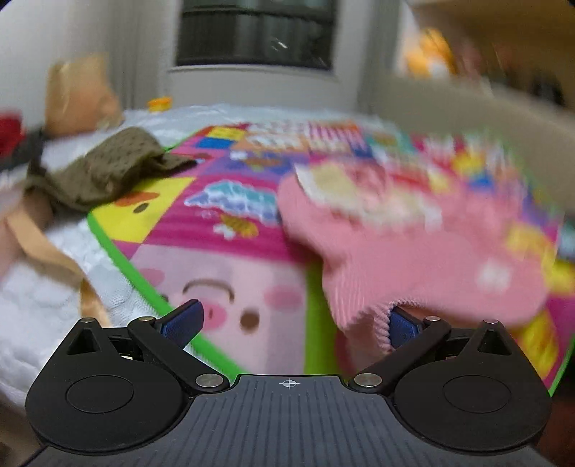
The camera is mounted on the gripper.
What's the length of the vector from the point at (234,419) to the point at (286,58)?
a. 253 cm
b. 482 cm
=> a
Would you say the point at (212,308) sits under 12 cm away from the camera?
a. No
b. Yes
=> a
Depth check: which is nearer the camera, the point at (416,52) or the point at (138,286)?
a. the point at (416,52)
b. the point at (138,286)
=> b
